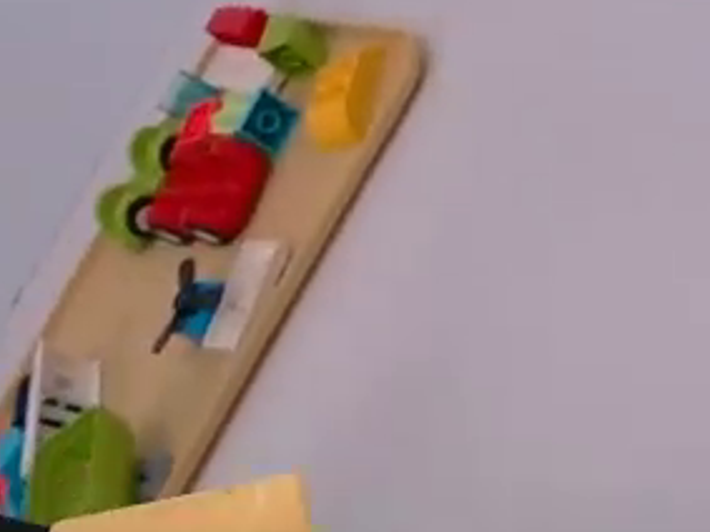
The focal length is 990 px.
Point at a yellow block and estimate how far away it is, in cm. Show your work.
Position in the image: (339, 114)
Edges: (332, 149), (351, 53)
Apparent size = sqrt((351 - 332)**2 + (149 - 53)**2) = 98 px
Physical size ~ 5.6 cm
Distance from the camera = focal length * physical size / apparent size = 990 * 5.6 / 98 = 56.6 cm
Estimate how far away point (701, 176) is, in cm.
37.7
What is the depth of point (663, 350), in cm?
35.4
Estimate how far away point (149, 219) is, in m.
0.629
